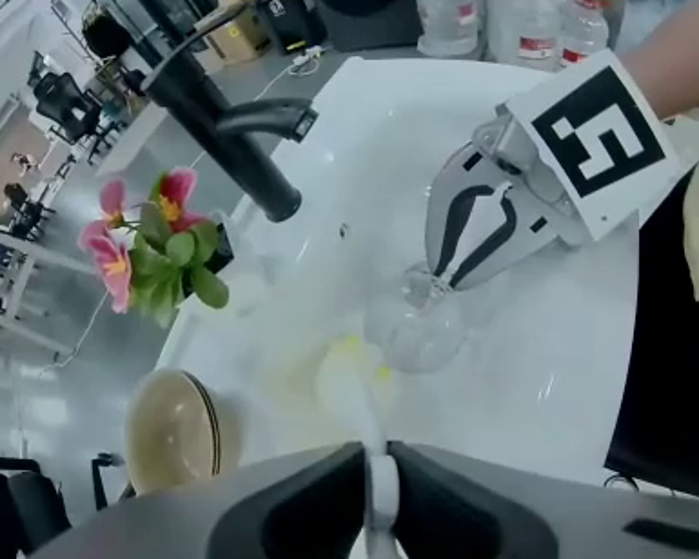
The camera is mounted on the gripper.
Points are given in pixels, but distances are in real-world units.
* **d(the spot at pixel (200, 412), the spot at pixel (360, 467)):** 0.185 meters
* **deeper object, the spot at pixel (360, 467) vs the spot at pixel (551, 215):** the spot at pixel (551, 215)
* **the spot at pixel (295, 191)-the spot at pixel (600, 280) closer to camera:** the spot at pixel (600, 280)
